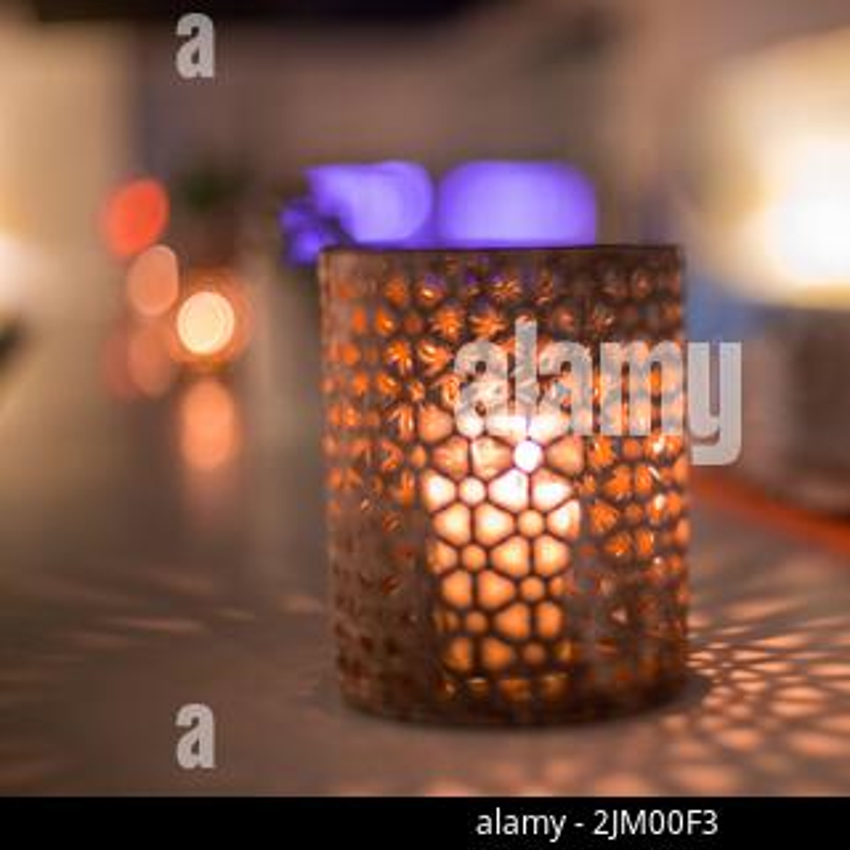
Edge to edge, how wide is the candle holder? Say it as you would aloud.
nine centimetres
